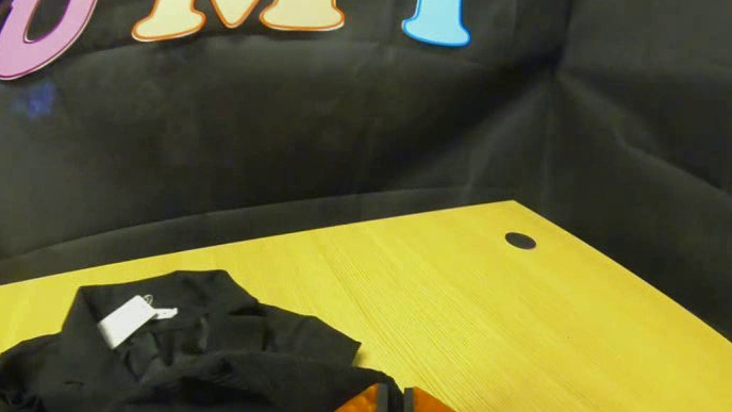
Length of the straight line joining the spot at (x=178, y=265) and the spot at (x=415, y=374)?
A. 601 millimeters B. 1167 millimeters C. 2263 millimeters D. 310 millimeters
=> D. 310 millimeters
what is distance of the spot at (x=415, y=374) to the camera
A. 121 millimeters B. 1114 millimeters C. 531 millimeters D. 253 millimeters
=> D. 253 millimeters
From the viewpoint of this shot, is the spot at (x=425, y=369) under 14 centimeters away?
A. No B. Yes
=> A. No
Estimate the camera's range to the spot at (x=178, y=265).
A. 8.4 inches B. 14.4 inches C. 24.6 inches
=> B. 14.4 inches
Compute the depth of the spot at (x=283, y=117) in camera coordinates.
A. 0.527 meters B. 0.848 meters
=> A. 0.527 meters
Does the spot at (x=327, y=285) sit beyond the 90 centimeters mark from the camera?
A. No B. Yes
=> A. No
